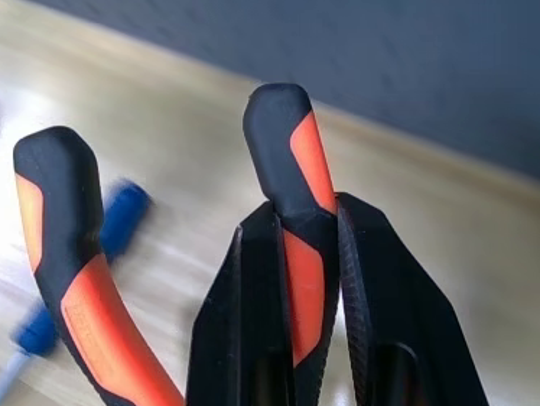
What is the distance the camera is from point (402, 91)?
0.767 feet

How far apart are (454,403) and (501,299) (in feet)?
0.600

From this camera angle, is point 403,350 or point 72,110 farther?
point 72,110

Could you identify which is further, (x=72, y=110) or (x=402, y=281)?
(x=72, y=110)

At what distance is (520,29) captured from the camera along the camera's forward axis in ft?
0.569

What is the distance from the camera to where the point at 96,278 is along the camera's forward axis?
115 millimetres

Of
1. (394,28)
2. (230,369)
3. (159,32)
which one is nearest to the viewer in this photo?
(230,369)

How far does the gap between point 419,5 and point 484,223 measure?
0.112 meters

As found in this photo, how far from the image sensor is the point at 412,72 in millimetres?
219

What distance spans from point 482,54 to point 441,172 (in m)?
0.080

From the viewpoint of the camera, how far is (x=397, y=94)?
0.238 m

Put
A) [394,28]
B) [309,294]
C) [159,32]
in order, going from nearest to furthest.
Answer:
[309,294], [394,28], [159,32]

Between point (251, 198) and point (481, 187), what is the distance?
4.14 inches

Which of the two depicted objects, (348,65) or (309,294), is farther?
(348,65)

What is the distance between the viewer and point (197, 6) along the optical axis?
245mm

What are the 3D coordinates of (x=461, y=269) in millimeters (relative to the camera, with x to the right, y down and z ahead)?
(84, 29, 249)

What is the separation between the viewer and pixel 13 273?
0.859 ft

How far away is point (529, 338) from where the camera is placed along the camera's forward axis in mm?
238

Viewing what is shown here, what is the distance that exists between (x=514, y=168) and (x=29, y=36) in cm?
26.1

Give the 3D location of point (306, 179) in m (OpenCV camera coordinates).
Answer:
(0.008, -0.005, 0.120)

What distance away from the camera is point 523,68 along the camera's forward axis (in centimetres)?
18.9

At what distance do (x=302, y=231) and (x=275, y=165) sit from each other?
1.5cm

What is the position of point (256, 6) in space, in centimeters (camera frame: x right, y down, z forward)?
(-0.5, -7.9, 22.5)
